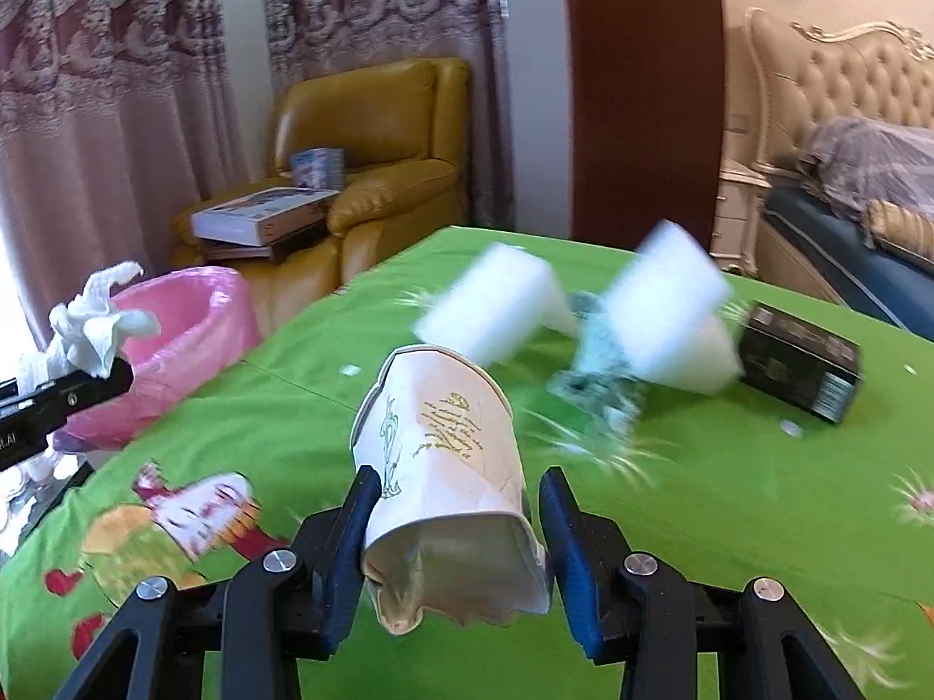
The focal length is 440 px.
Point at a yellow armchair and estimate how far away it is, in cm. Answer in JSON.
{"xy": [398, 120], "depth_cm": 138.0}
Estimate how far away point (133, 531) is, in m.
0.178
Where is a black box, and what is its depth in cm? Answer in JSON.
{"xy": [790, 359], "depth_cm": 19.9}
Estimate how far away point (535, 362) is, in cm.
26.7
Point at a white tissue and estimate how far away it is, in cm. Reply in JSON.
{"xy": [509, 291], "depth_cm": 24.3}
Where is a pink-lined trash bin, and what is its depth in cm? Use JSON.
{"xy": [224, 300], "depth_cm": 33.0}
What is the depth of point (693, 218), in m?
0.665
